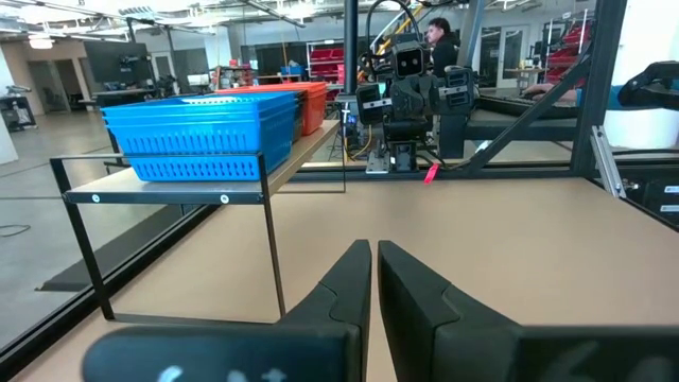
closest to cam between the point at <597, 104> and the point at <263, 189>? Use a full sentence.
Of the point at <597, 104> and the point at <263, 189>, the shallower in depth is the point at <263, 189>.

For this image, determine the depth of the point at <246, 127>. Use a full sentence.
The camera sees the point at <246, 127> at a depth of 29.1 cm.

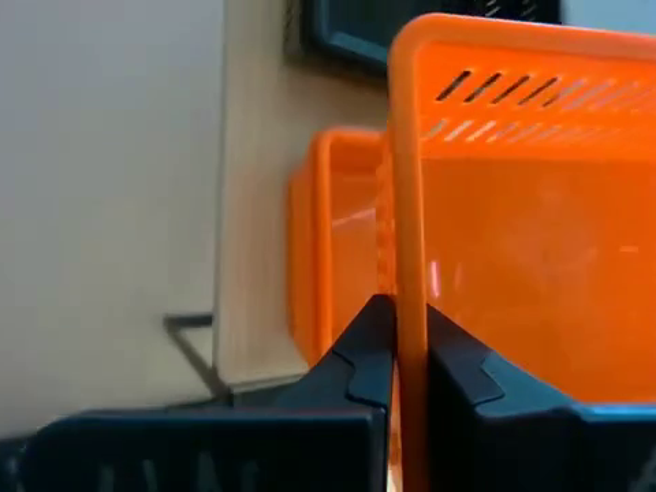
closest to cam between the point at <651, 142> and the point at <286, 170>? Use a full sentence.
Of the point at <651, 142> and the point at <286, 170>, the shallower in depth is the point at <651, 142>.

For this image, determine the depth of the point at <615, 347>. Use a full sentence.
The camera sees the point at <615, 347> at a depth of 17.0 cm.

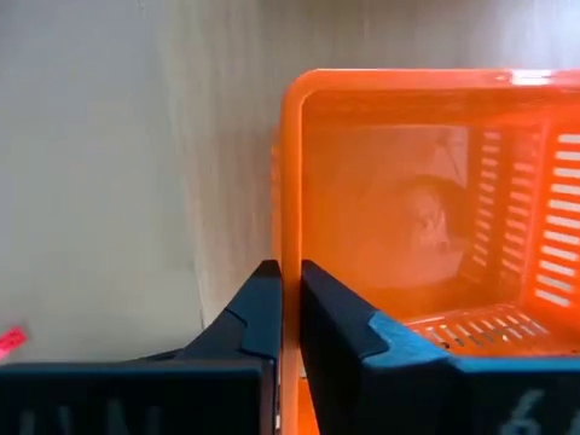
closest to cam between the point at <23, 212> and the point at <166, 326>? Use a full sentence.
Of the point at <23, 212> and the point at <166, 326>, the shallower in depth is the point at <23, 212>.

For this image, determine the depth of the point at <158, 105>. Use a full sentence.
The camera sees the point at <158, 105> at a depth of 27.3 cm.

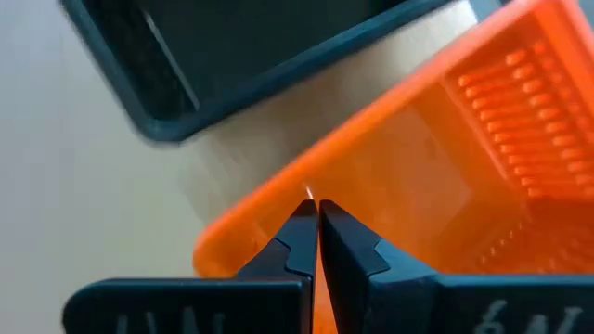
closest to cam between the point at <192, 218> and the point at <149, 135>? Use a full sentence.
Of the point at <192, 218> and the point at <149, 135>, the shallower in depth is the point at <149, 135>.

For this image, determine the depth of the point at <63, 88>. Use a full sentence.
The camera sees the point at <63, 88> at a depth of 27.6 cm.

